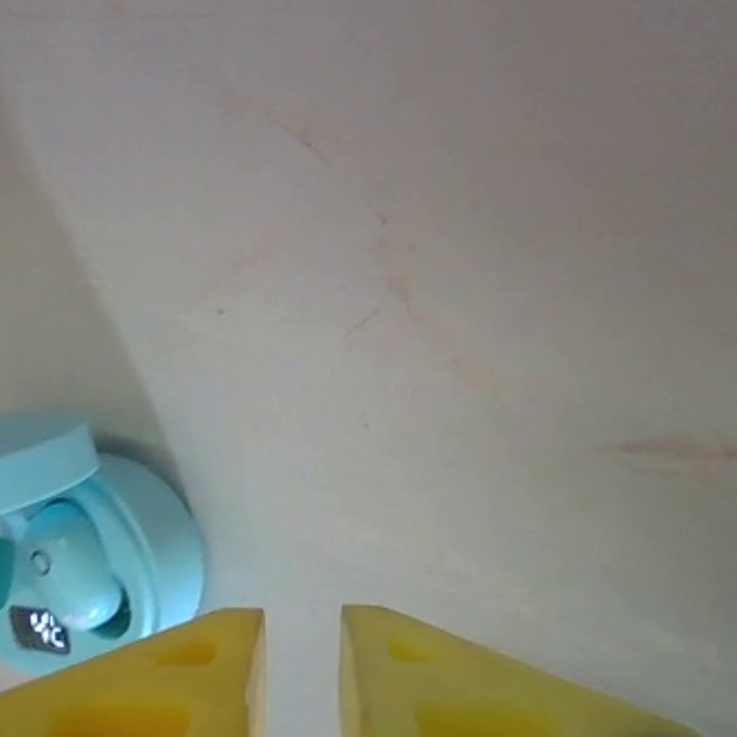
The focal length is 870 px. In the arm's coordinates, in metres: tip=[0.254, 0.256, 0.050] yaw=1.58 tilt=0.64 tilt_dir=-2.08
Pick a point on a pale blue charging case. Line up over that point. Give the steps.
Pale blue charging case: pixel (66, 551)
Spot straight below the gripper: (447, 535)
Error right in the image ≈ -0.057 m
Error up in the image ≈ -0.008 m
Image right, in the arm's axes = (cos(yaw), sin(yaw)) = (cos(1.58), sin(1.58)) = (-0.009, 1.000)
Image up, in the arm's axes = (-sin(yaw), cos(yaw)) = (-1.000, -0.009)
Move = error right · image right + error up · image up = -0.057 · (-0.009, 1.000) + (-0.008) · (-1.000, -0.009) = (0.009, -0.057) m
New position = tip + move = (0.254, 0.256) + (0.009, -0.057) = (0.263, 0.199) m
Distance to move = √(0.009² + (-0.057)²) = 0.058 m
Lined up to begin with (within 0.02 m)? 0.058 ≥ 0.02, so no
